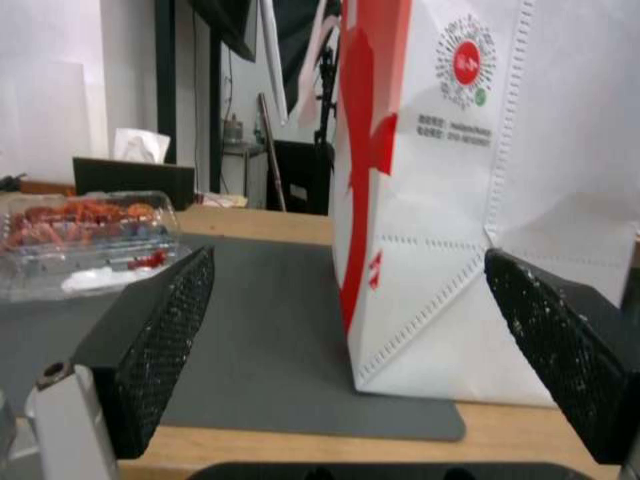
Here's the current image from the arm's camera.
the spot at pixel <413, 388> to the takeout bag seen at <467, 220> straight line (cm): 10
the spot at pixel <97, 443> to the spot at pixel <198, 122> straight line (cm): 136
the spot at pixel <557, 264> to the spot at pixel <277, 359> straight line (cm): 23
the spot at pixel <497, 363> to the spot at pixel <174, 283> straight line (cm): 24
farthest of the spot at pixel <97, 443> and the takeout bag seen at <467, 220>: takeout bag seen at <467, 220>
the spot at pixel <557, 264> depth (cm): 23
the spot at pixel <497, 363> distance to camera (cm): 25
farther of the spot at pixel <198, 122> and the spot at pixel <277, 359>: spot at pixel <198, 122>
